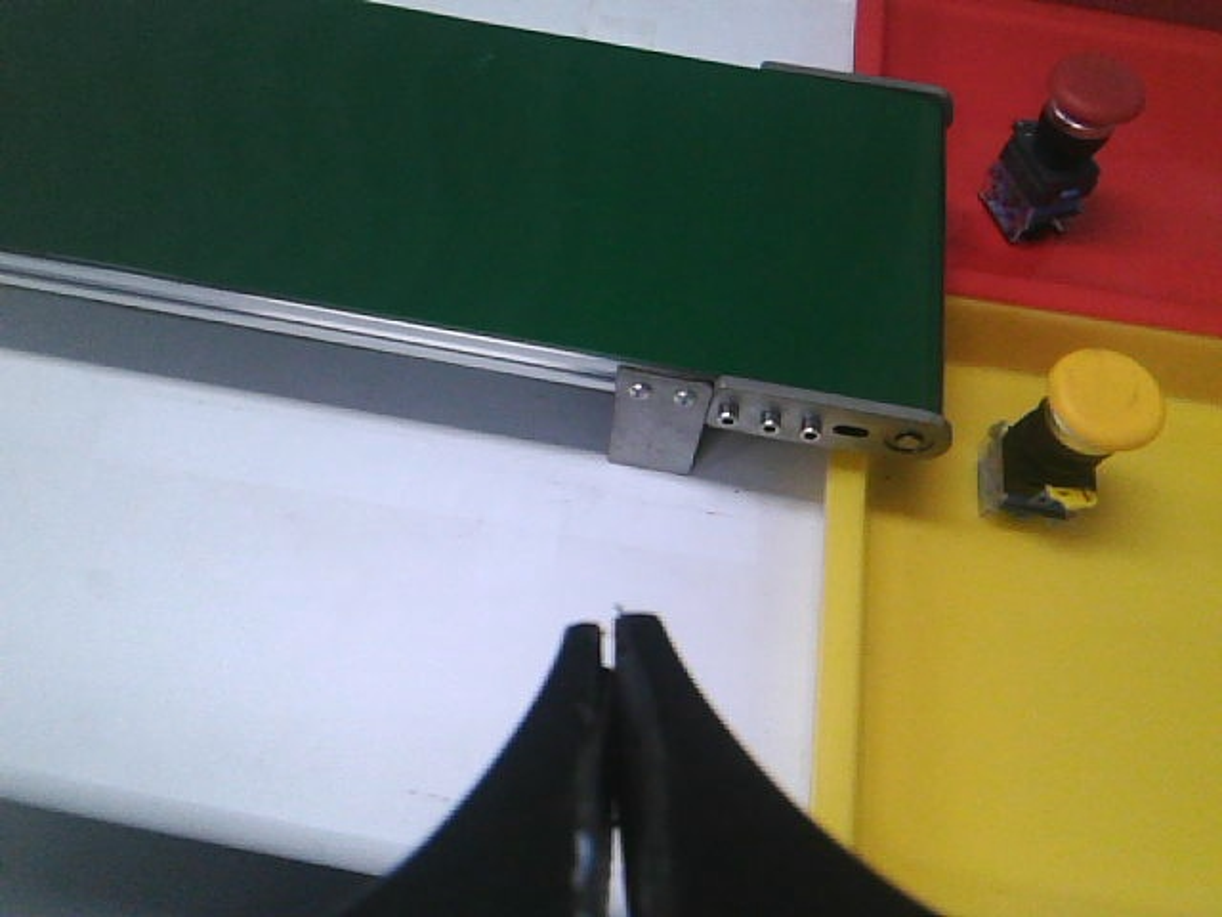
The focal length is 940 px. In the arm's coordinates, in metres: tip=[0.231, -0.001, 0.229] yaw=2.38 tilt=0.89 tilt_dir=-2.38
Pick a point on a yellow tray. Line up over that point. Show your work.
Yellow tray: at (1020, 749)
Where the gripper would land: (588, 876)
Offset right in the image ≈ 0.150 m
Offset up in the image ≈ 0.040 m
Image right, in the arm's axes = (cos(yaw), sin(yaw)) = (cos(2.38), sin(2.38)) = (-0.724, 0.690)
Image up, in the arm's axes = (-sin(yaw), cos(yaw)) = (-0.690, -0.724)
Move = offset right × image right + offset up × image up = 0.150 × (-0.724, 0.690) + 0.040 × (-0.690, -0.724) = (-0.136, 0.075) m
New position = tip + move = (0.231, -0.001) + (-0.136, 0.075) = (0.095, 0.074) m
Length of the move = √((-0.136)² + 0.075²) = 0.155 m
Lined up before moving (within 0.02 m)? 0.155 ≥ 0.02, so no
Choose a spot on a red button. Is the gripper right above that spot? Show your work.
Red button: at (1096, 90)
Where the gripper would land: (588, 876)
Offset right in the image ≈ 0.200 m
Offset up in the image ≈ 0.276 m
Image right, in the arm's axes = (cos(yaw), sin(yaw)) = (cos(2.38), sin(2.38)) = (-0.724, 0.690)
Image up, in the arm's axes = (-sin(yaw), cos(yaw)) = (-0.690, -0.724)
Move = offset right × image right + offset up × image up = 0.200 × (-0.724, 0.690) + 0.276 × (-0.690, -0.724) = (-0.335, -0.062) m
New position = tip + move = (0.231, -0.001) + (-0.335, -0.062) = (-0.104, -0.063) m
Length of the move = √((-0.335)² + (-0.062)²) = 0.341 m
Lined up (within 0.02 m)? 0.341 ≥ 0.02, so no
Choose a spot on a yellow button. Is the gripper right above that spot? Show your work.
Yellow button: at (1104, 400)
Where the gripper would land: (588, 876)
Offset right in the image ≈ 0.168 m
Offset up in the image ≈ 0.135 m
Image right, in the arm's axes = (cos(yaw), sin(yaw)) = (cos(2.38), sin(2.38)) = (-0.724, 0.690)
Image up, in the arm's axes = (-sin(yaw), cos(yaw)) = (-0.690, -0.724)
Move = offset right × image right + offset up × image up = 0.168 × (-0.724, 0.690) + 0.135 × (-0.690, -0.724) = (-0.215, 0.018) m
New position = tip + move = (0.231, -0.001) + (-0.215, 0.018) = (0.016, 0.017) m
Length of the move = √((-0.215)² + 0.018²) = 0.216 m
Lined up (within 0.02 m)? 0.216 ≥ 0.02, so no
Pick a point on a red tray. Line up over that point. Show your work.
Red tray: at (1138, 258)
Where the gripper would land: (588, 876)
Offset right in the image ≈ 0.252 m
Offset up in the image ≈ 0.257 m
Image right, in the arm's axes = (cos(yaw), sin(yaw)) = (cos(2.38), sin(2.38)) = (-0.724, 0.690)
Image up, in the arm's axes = (-sin(yaw), cos(yaw)) = (-0.690, -0.724)
Move = offset right × image right + offset up × image up = 0.252 × (-0.724, 0.690) + 0.257 × (-0.690, -0.724) = (-0.360, -0.012) m
New position = tip + move = (0.231, -0.001) + (-0.360, -0.012) = (-0.129, -0.013) m
Length of the move = √((-0.360)² + (-0.012)²) = 0.360 m
Lined up before moving (within 0.02 m)? 0.360 ≥ 0.02, so no
